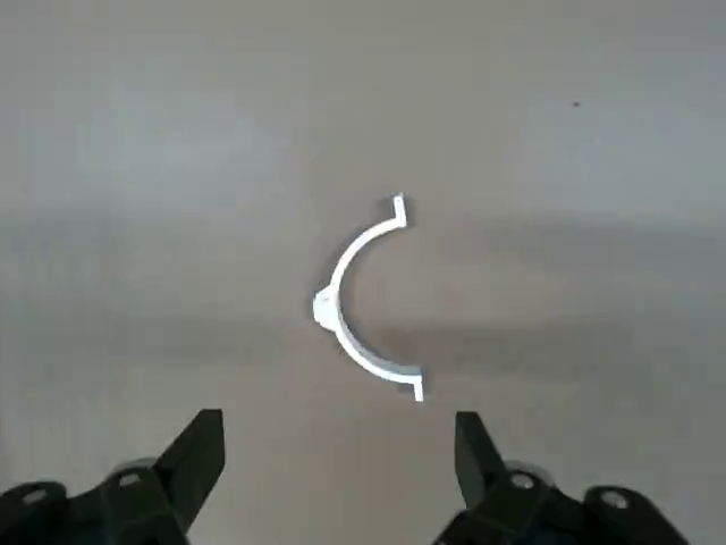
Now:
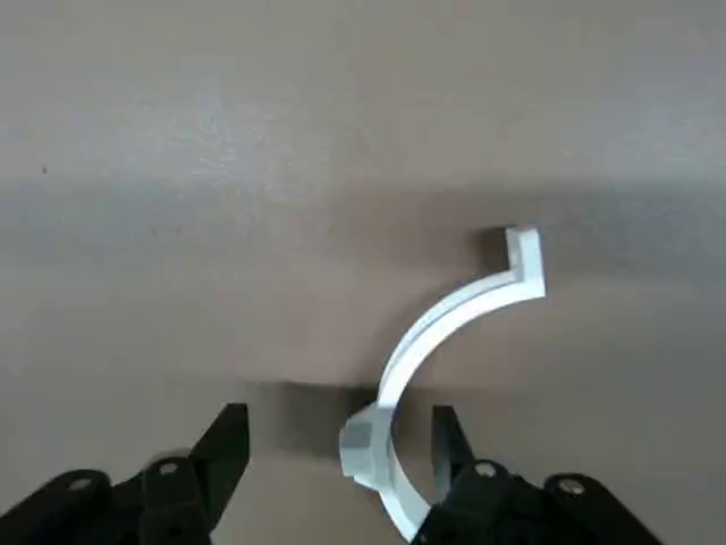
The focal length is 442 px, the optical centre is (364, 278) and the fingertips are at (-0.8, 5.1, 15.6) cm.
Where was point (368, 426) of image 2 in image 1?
[327, 299]
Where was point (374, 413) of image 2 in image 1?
[328, 287]
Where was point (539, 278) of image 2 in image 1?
[404, 216]
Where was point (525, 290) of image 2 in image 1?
[397, 223]
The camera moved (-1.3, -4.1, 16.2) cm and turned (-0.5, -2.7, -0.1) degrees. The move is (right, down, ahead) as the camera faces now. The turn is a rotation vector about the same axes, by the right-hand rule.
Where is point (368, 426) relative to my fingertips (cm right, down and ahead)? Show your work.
Match in image 1: (327, 299)
Lens distortion: small
With the camera's turn undone = (327, 299) rotated by (0.5, 2.7, 0.1) degrees = (348, 295)
Parallax in y = 295 - 426 = -131 px
Pixels from centre = 295 - 278 = 17 px
Depth = (focal length * move down - pixels from centre * move ahead) / parallax = (442 * (-4.1) - 17 * 16.2) / (-131) = (-1812.2 - 275.4) / (-131) = -2087.6 / (-131) = 15.9 cm
Right of the camera = (x - centre x) * depth / focal length = (368 - 364) * 15.9 / 442 = 0.1 cm
Down from the camera = (y - centre y) * depth / focal length = (426 - 278) * 15.9 / 442 = 5.3 cm
From the fingertips = (right, down, depth) - fingertips = (0.1, 5.3, 15.9) - (-0.8, 5.1, 15.6) = (0.9, 0.2, 0.3) cm
Between the fingers? yes
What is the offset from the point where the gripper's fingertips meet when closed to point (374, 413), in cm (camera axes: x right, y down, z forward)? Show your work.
Match in image 1: (328, 287)
Lens distortion: small
With the camera's turn undone = (328, 287) rotated by (0.5, 2.7, 0.1) degrees = (349, 283)
Parallax in y = 283 - 413 = -130 px
Pixels from centre = 283 - 278 = 5 px
Depth = (focal length * move down - pixels from centre * move ahead) / parallax = (442 * (-4.1) - 5 * 16.2) / (-130) = (-1812.2 - 81) / (-130) = -1893.2 / (-130) = 14.6 cm
Right of the camera = (x - centre x) * depth / focal length = (374 - 364) * 14.6 / 442 = 0.3 cm
Down from the camera = (y - centre y) * depth / focal length = (413 - 278) * 14.6 / 442 = 4.5 cm
From the fingertips = (right, down, depth) - fingertips = (0.3, 4.5, 14.6) - (-0.8, 5.1, 15.6) = (1.1, -0.6, -1.0) cm
Between the fingers? yes
